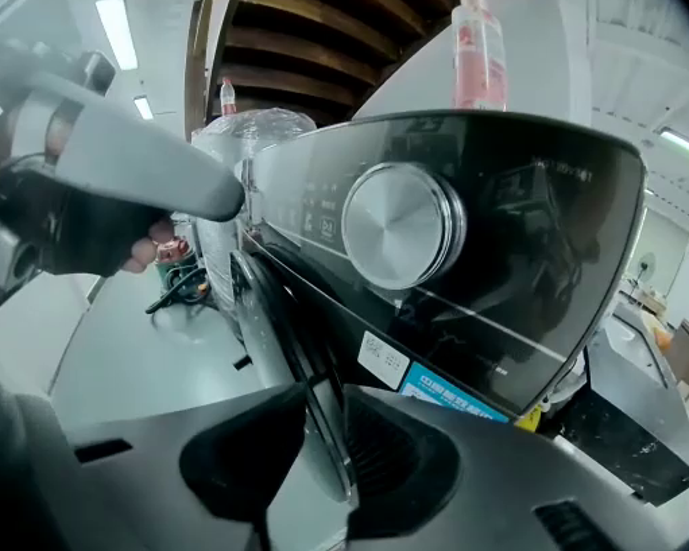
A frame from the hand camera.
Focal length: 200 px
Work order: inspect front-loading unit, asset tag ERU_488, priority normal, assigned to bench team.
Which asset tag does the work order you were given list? ERU_488
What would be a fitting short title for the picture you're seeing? Gripper facing an appliance control panel
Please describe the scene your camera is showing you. A dark, glossy appliance control panel with a round metallic knob fills much of the view, with a round door hanging open below it and the gripper's jaws in the foreground. A hand and a grey device are on the left, and clear bottles with reddish labels or contents stand behind the panel. The room has pale walls, bright ceiling lights and the wooden underside of a slatted structure overhead.
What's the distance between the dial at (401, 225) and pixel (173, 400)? Between the dial at (401, 225) and pixel (173, 400), the distance is 112 centimeters.
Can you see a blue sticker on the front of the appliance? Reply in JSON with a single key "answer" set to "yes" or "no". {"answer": "yes"}
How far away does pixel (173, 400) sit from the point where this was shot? From the viewpoint of this photo, pixel (173, 400) is 63 centimeters away.
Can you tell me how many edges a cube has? 12 edges
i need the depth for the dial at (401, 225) The dial at (401, 225) sits 10 centimeters from the camera.
